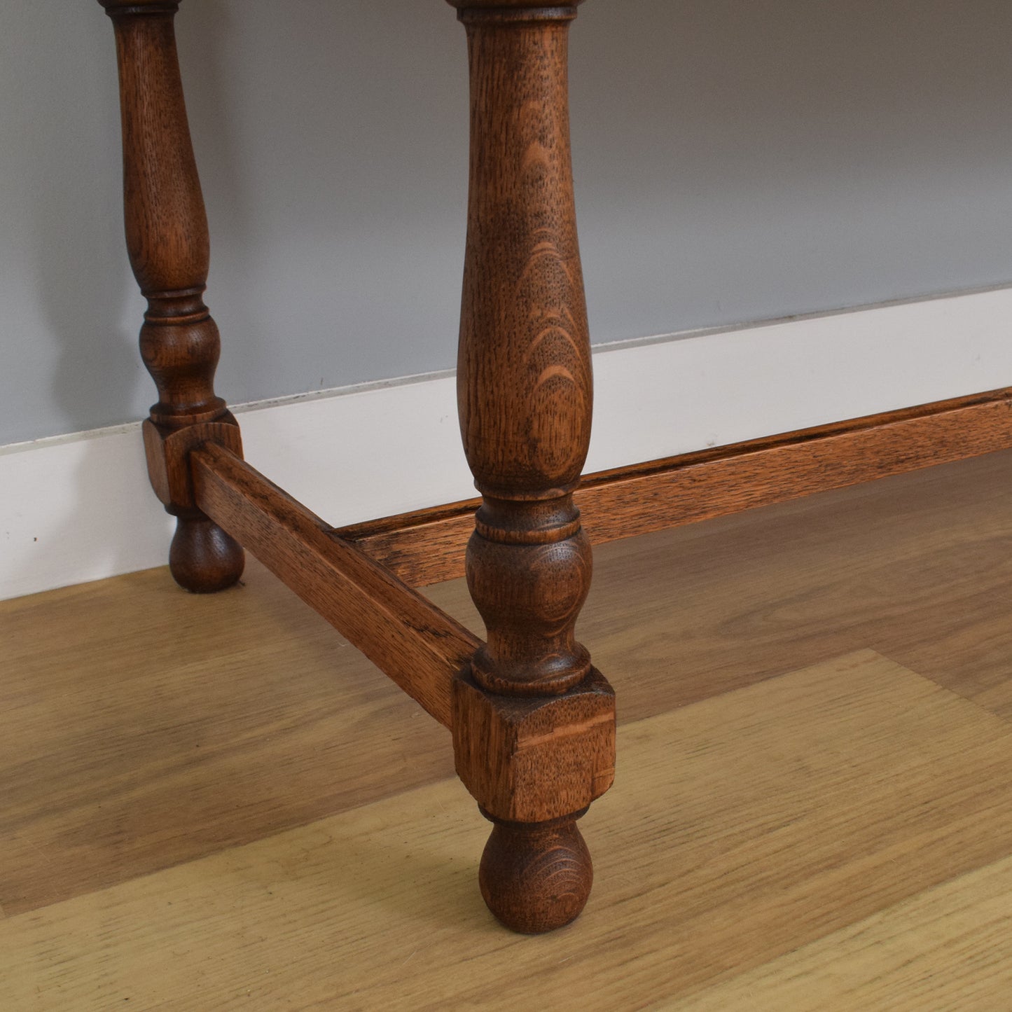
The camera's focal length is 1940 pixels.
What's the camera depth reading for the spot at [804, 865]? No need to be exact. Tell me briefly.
About 36 inches.
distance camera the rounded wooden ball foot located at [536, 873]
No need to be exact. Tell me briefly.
Approximately 34 inches.
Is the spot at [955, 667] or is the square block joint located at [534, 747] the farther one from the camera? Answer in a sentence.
It would be the spot at [955, 667].
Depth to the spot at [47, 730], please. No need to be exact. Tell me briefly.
Roughly 43 inches.
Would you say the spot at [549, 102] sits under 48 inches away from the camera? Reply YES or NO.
YES
